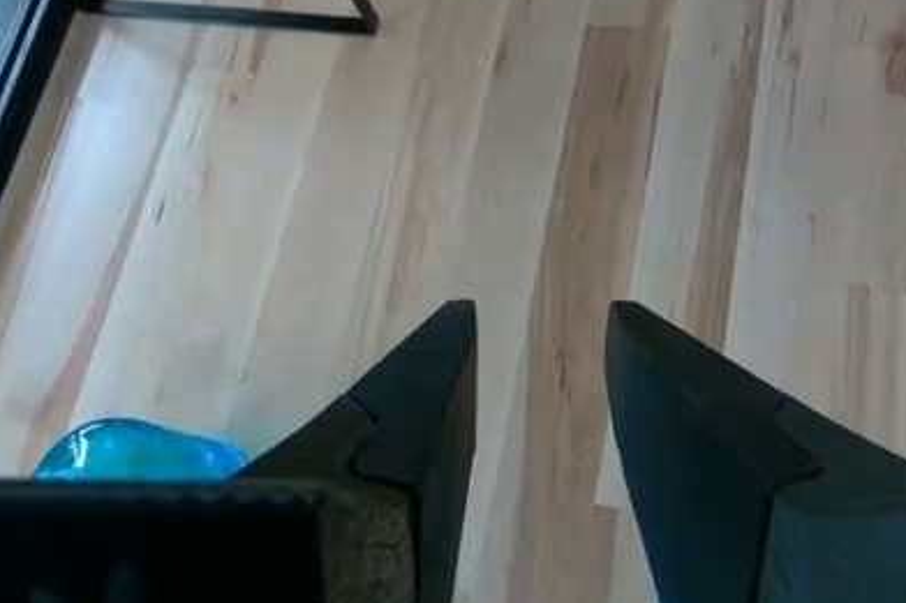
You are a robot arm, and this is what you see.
| lateral correction for the small teal vase @ (116, 449) | Left. |
